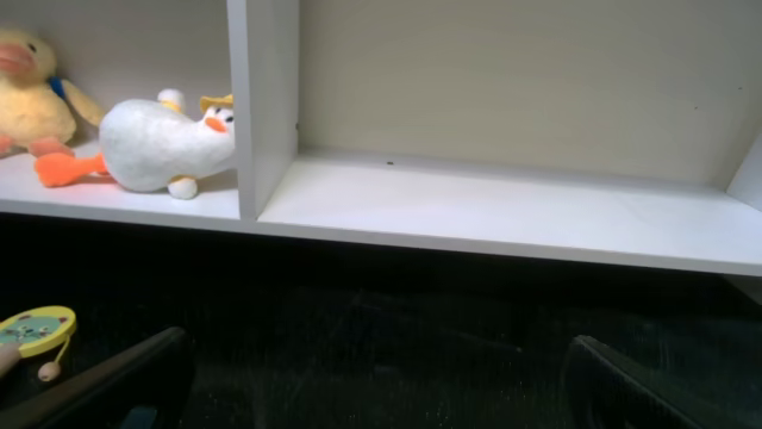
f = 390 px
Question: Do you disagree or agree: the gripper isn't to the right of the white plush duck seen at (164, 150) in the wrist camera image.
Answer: disagree

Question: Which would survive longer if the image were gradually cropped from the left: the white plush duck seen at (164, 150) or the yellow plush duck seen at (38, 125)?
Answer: the white plush duck

